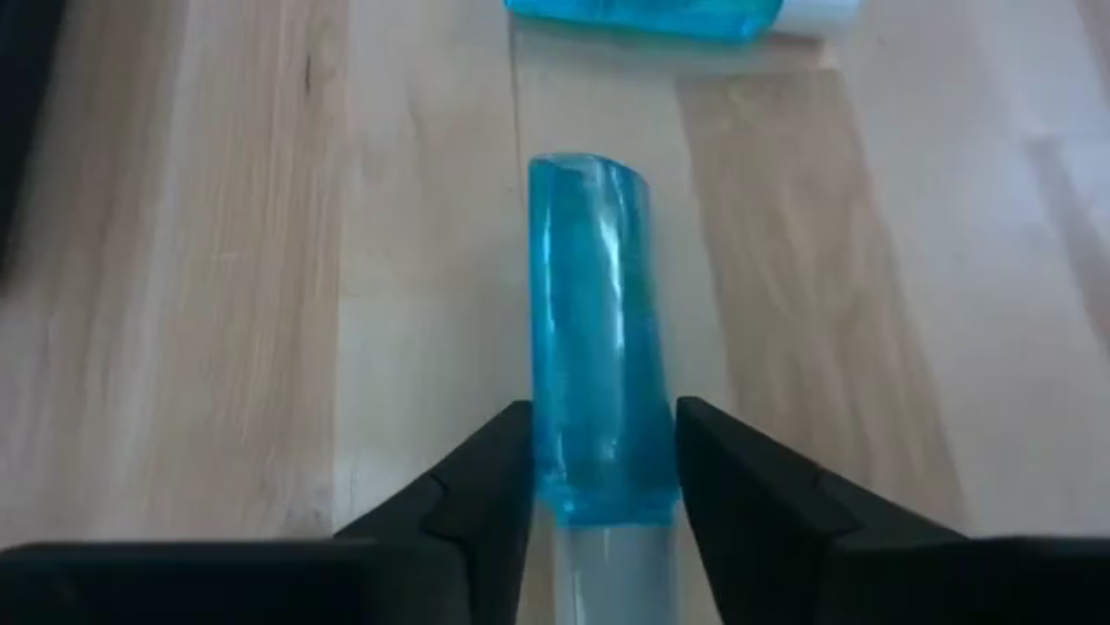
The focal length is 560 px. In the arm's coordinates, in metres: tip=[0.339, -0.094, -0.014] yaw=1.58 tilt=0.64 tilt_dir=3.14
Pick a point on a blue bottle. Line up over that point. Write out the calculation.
Blue bottle: pixel (592, 330)
Going straight down, the gripper lands at: (610, 416)
Error right in the picture ~ -0.004 m
Error up in the picture ~ 0.013 m
Picture right, in the arm's axes = (cos(yaw), sin(yaw)) = (cos(1.58), sin(1.58)) = (-0.009, 1.000)
Picture up, in the arm's axes = (-sin(yaw), cos(yaw)) = (-1.000, -0.009)
Move = error right * picture right + error up * picture up = -0.004 * (-0.009, 1.000) + 0.013 * (-1.000, -0.009) = (-0.013, -0.004) m
Goal = tip + move = (0.339, -0.094) + (-0.013, -0.004) = (0.326, -0.098) m
Length of the move = sqrt((-0.013)**2 + (-0.004)**2) = 0.014 m
Lined up before the move (within 0.02 m)? 0.014 < 0.02, so yes
